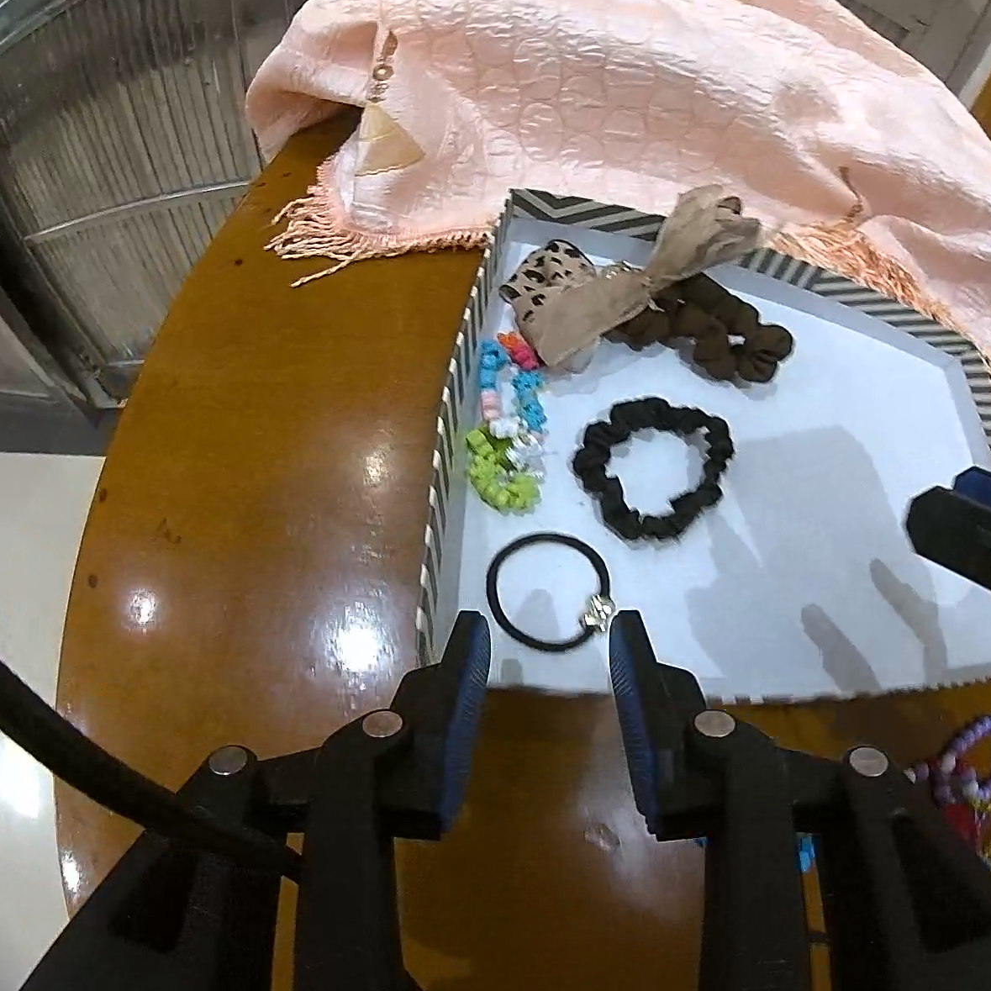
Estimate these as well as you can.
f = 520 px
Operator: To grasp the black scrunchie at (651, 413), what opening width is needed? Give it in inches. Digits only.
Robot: 2.4
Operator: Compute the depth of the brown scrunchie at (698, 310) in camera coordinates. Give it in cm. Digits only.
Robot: 21.8
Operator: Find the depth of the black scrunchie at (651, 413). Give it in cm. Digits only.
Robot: 21.3
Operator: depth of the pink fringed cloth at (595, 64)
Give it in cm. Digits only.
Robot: 22.5
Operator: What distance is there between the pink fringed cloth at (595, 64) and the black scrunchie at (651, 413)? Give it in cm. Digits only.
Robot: 22.0
